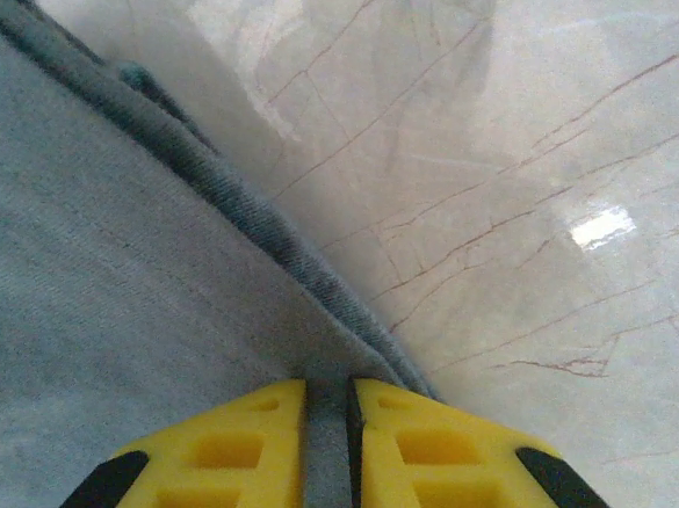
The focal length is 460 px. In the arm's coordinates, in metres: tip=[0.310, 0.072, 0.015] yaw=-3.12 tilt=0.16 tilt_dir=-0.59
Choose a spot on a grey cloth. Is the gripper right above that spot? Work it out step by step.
Grey cloth: pixel (134, 290)
Where the gripper would land: (328, 402)
Error right in the picture ≈ -0.031 m
Error up in the picture ≈ 0.030 m
Picture right, in the arm's axes = (cos(yaw), sin(yaw)) = (cos(-3.12), sin(-3.12)) = (-1.000, -0.022)
Picture up, in the arm's axes = (-sin(yaw), cos(yaw)) = (0.022, -1.000)
Move = error right · picture right + error up · picture up = -0.031 · (-1.000, -0.022) + 0.030 · (0.022, -1.000) = (0.032, -0.029) m
Goal = tip + move = (0.310, 0.072) + (0.032, -0.029) = (0.342, 0.043) m
Distance to move = √(0.032² + (-0.029)²) = 0.043 m
Lined up (within 0.02 m)? 0.043 ≥ 0.02, so no
